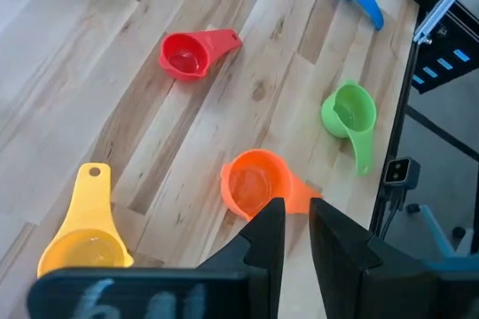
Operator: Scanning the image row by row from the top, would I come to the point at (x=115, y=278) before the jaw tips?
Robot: No
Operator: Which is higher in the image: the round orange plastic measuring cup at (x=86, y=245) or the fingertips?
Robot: The fingertips
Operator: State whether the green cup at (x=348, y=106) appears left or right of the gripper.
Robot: right
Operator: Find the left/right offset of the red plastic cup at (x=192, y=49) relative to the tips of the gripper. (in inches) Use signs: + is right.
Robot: -4.7
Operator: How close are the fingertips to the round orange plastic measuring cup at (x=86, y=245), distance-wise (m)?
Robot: 0.281
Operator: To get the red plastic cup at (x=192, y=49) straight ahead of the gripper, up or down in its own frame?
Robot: up
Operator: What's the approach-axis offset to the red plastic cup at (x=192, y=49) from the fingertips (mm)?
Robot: 315
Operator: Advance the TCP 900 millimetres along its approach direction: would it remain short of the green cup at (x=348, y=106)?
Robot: No
